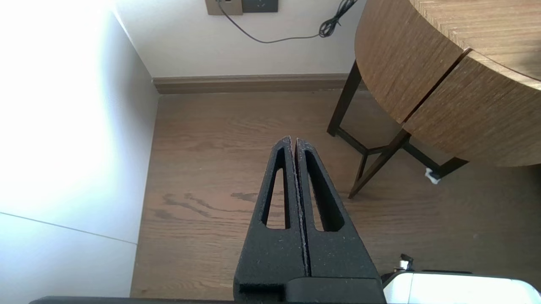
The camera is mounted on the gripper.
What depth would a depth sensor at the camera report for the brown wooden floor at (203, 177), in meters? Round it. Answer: 0.87 m
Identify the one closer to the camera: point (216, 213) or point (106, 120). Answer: Point (106, 120)
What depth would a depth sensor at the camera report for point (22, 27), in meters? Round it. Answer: 0.42 m
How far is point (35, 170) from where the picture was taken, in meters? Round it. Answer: 0.44 m
